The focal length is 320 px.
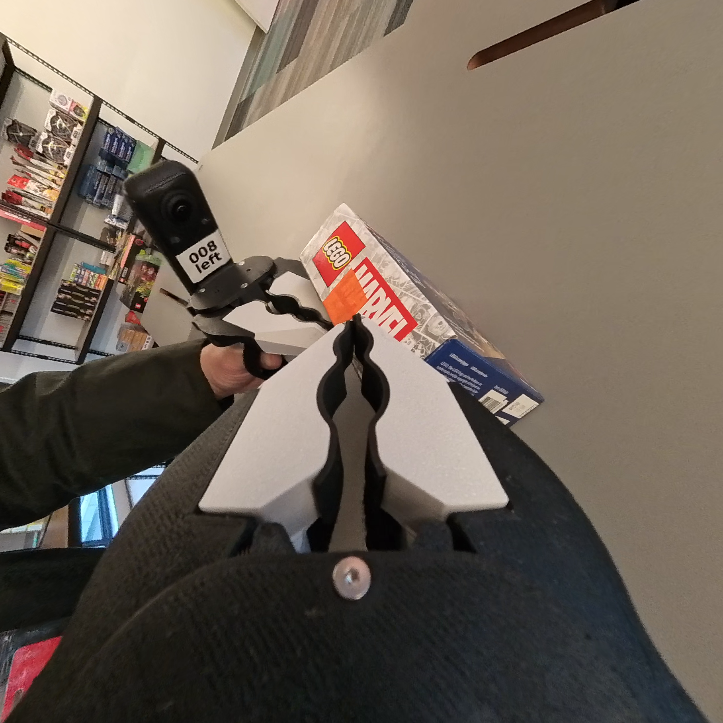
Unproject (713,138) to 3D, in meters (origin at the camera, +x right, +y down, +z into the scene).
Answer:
(0.210, -0.133, 0.193)

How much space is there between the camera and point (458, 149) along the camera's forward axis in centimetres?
32.6

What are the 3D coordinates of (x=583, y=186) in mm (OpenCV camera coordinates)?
(163, -128, 237)

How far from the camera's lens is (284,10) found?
355.0cm

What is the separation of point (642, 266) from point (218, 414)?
35.3 cm

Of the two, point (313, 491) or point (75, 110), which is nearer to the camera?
point (313, 491)

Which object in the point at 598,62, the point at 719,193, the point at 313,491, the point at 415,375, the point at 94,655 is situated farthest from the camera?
the point at 598,62

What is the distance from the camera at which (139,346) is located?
3.620 metres

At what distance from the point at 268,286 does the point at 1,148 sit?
4593mm

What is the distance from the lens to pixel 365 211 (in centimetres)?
40.9

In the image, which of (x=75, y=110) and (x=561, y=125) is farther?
(x=75, y=110)

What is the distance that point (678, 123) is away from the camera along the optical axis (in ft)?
0.676

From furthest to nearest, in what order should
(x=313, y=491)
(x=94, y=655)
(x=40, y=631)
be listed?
(x=40, y=631)
(x=313, y=491)
(x=94, y=655)

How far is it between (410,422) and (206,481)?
0.163ft

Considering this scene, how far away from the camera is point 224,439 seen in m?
0.079

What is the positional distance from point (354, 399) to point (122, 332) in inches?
163.93

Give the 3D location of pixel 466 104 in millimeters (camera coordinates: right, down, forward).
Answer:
(109, -269, 333)

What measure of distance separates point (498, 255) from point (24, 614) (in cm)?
42.3

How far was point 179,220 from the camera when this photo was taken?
0.216 metres

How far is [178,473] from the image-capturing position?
2.80 inches

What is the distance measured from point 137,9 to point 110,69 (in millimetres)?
665

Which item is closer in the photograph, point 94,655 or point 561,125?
point 94,655

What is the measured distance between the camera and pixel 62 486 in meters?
0.303
